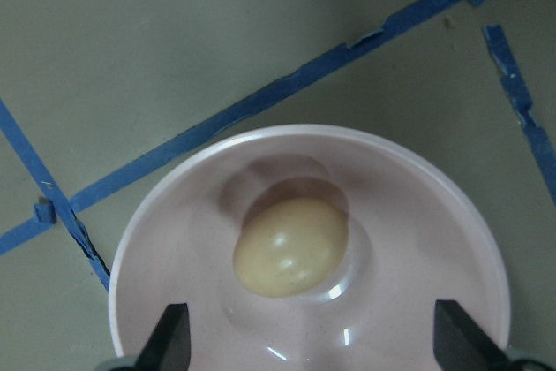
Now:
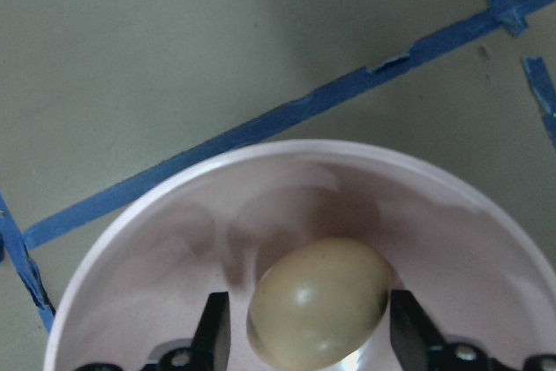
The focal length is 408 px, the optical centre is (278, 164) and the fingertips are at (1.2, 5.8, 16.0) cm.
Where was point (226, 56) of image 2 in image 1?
[224, 40]
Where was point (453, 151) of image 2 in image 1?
[423, 112]
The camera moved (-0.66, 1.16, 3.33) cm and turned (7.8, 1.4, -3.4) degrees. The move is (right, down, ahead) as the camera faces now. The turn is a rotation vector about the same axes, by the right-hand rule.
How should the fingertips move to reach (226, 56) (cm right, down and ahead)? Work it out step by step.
Match in image 1: (224, 40)
Lens distortion: small
Corrected for the turn = (224, 40) rotated by (-7.8, -1.4, 3.4) degrees = (221, 95)
Disparity in y = 95 − 56 = 39 px
Pixels from centre = 95 − 164 = -69 px
Depth = (focal length × move down − pixels from centre × move ahead) / disparity = (408 × 1.16 − (-69) × 3.33) / 39 = (473.28 − (-229.77)) / 39 = 703.05 / 39 = 18.0 cm
Right of the camera = (x − centre x) × depth / focal length = (226 − 278) × 18.0 / 408 = -2.3 cm
Down from the camera = (y − centre y) × depth / focal length = (56 − 164) × 18.0 / 408 = -4.8 cm
Offset = (right, down, depth) − fingertips = (-2.3, -4.8, 18.0) − (1.2, 5.8, 16.0) = (-3.5, -10.6, 2.0) cm
If I closed now, would that point be between the fingertips? no
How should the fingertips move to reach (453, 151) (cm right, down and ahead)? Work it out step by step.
Match in image 1: (423, 112)
Lens distortion: small
Corrected for the turn = (423, 112) rotated by (-7.8, -1.4, 3.4) degrees = (412, 176)
Disparity in x = 412 − 453 = -41 px
Pixels from centre = 412 − 278 = 134 px
Depth = (focal length × move right − pixels from centre × move ahead) / disparity = (408 × (-0.66) − 134 × 3.33) / (-41) = (-269.28 − 446.22) / (-41) = -715.5 / (-41) = 17.5 cm
Right of the camera = (x − centre x) × depth / focal length = (453 − 278) × 17.5 / 408 = 7.5 cm
Down from the camera = (y − centre y) × depth / focal length = (151 − 164) × 17.5 / 408 = -0.6 cm
Offset = (right, down, depth) − fingertips = (7.5, -0.6, 17.5) − (1.2, 5.8, 16.0) = (6.3, -6.4, 1.5) cm
If I closed now, would that point be between the fingertips? no
